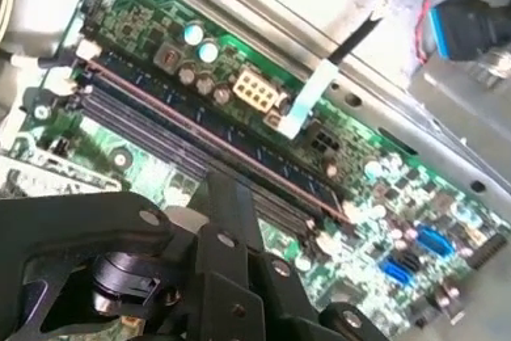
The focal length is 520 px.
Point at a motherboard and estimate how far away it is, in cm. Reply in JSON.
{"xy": [169, 102], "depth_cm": 22.0}
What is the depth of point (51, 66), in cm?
23.1
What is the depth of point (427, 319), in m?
0.29
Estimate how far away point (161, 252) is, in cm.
11.5
